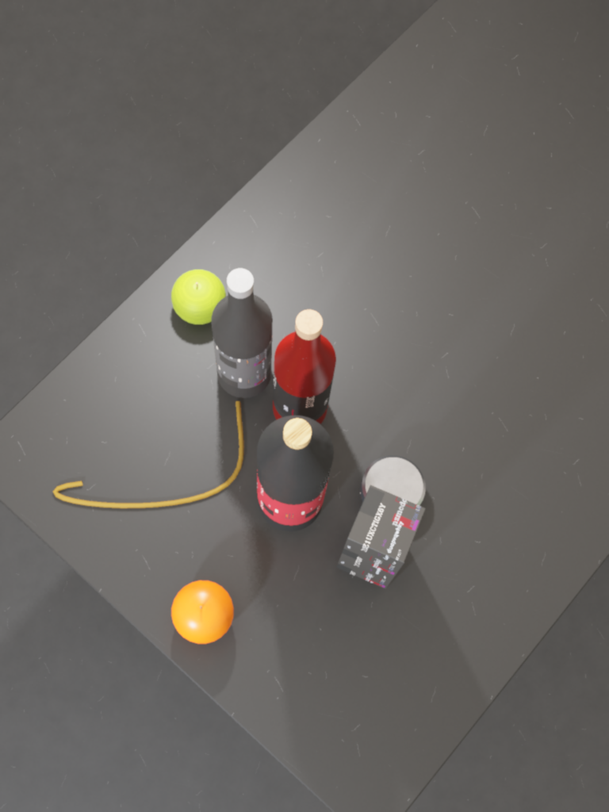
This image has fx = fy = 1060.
Work out how far the bottle at <293, 472> is from the camera's viewpoint. Measure in meters. Leave out the unit.
Answer: 1.18
How far off is the point at <242, 756> from whoever took this picture (meters)? Leave out the unit.
Answer: 1.97
i need the depth for the point at <47, 74>
Measure in meters. Leave out the unit.
Answer: 2.42
Checking: how far is the point at <63, 49> from my camera right now (meters)? Leave out the unit.
Answer: 2.45
Can you tell how far the point at <89, 135> is from the camera (meters)? Leave out the unit.
Answer: 2.38
What distance separates the point at <484, 242> from the camera (meters)? Leave out the unit.
Answer: 1.57
How far off is the point at <270, 357> from the bottle at <293, 472> (meters)? Leave out the unit.
Answer: 0.26
